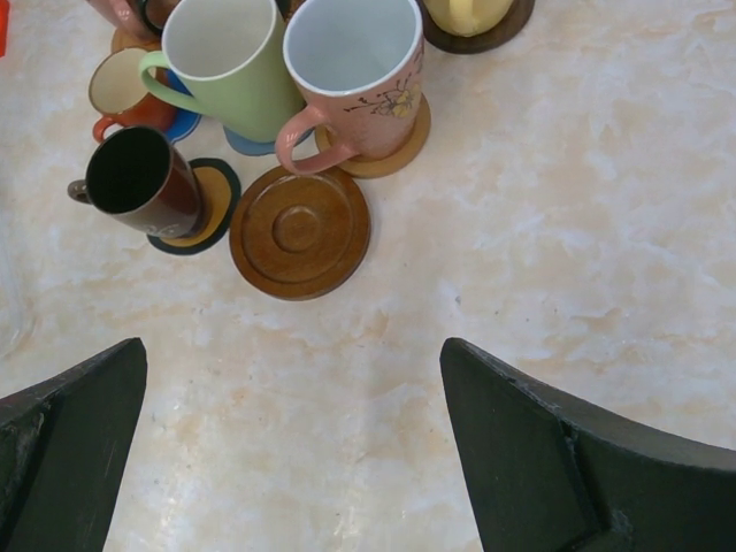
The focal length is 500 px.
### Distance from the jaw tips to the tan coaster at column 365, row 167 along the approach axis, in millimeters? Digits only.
226

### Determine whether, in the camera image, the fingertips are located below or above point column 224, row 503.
above

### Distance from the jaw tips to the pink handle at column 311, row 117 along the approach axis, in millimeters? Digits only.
192

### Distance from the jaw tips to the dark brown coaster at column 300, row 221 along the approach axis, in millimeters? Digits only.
199

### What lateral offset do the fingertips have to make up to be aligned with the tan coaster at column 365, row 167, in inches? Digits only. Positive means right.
+1.9

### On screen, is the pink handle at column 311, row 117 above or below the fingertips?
above

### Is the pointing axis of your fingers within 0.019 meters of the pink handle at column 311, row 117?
no

